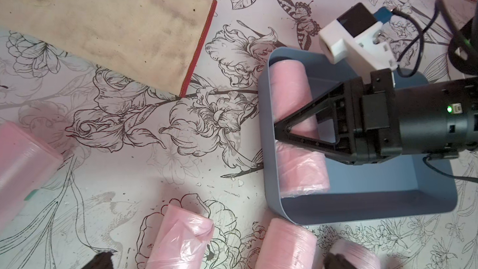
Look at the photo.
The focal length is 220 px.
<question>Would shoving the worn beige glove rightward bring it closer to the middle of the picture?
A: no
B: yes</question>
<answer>B</answer>
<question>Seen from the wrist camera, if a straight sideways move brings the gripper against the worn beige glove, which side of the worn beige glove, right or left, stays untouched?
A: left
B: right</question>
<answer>A</answer>
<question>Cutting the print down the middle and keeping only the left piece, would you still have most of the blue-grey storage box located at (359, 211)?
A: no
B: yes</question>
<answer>A</answer>
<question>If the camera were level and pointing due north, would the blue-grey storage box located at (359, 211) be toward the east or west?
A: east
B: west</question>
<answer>A</answer>
